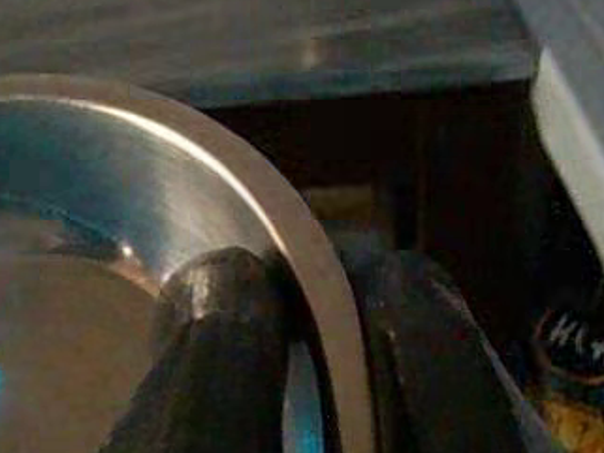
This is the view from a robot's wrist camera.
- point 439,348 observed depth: 7 centimetres
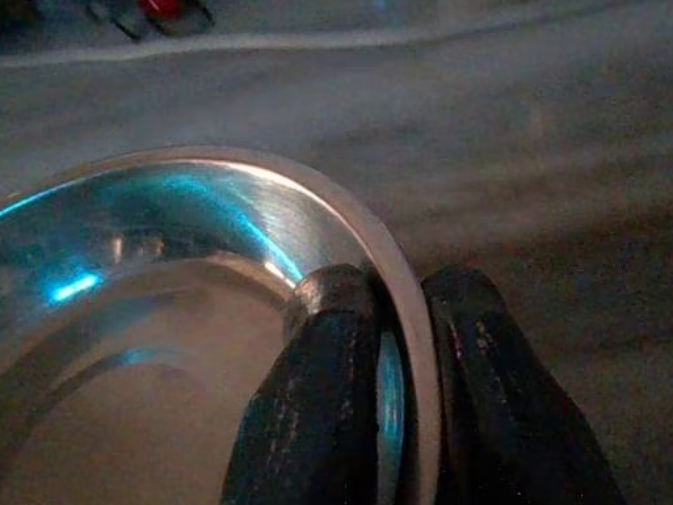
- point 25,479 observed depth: 13 centimetres
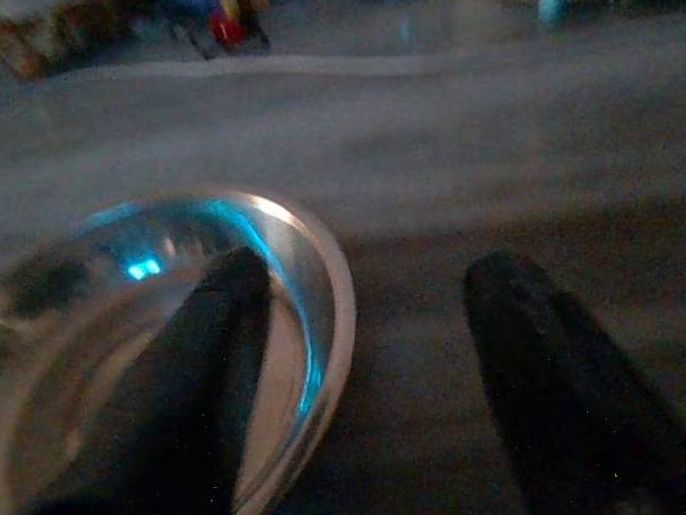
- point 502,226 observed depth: 15 centimetres
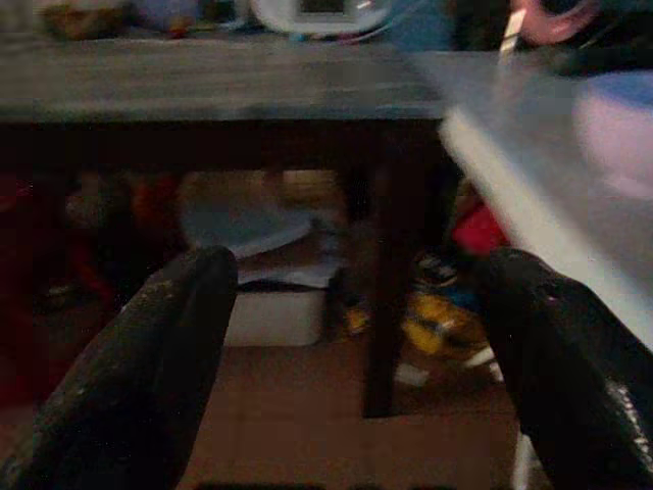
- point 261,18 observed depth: 74 centimetres
